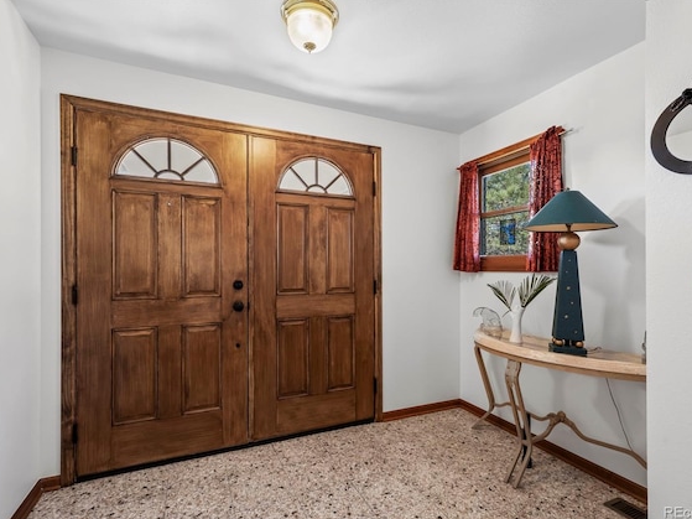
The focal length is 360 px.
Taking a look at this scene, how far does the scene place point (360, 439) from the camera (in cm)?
275

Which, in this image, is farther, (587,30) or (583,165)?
(583,165)

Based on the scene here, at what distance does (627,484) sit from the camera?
2.08 m

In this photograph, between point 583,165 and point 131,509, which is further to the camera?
point 583,165

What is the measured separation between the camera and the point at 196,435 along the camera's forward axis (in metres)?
2.48

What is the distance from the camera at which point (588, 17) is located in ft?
6.09

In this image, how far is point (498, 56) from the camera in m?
2.20

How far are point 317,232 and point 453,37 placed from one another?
157 centimetres

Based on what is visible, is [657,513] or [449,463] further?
[449,463]

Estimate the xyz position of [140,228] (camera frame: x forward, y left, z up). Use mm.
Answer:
(2354, 1331, 201)

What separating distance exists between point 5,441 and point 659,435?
2942 mm

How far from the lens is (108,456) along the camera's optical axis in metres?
2.26

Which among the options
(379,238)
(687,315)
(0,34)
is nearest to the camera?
(687,315)

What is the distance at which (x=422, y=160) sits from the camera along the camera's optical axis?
3.31 metres

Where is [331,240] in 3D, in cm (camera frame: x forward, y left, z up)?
(292, 12, 15)

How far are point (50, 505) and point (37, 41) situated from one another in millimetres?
2601

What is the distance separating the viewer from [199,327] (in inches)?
98.9

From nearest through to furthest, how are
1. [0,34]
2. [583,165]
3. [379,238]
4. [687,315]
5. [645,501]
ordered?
[687,315], [0,34], [645,501], [583,165], [379,238]

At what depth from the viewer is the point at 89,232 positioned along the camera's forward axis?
7.34 ft

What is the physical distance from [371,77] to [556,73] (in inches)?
48.0

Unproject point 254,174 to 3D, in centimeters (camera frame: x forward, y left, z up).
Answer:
(266, 67, 63)

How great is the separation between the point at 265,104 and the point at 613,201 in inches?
95.5

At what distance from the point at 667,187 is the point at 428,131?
211cm
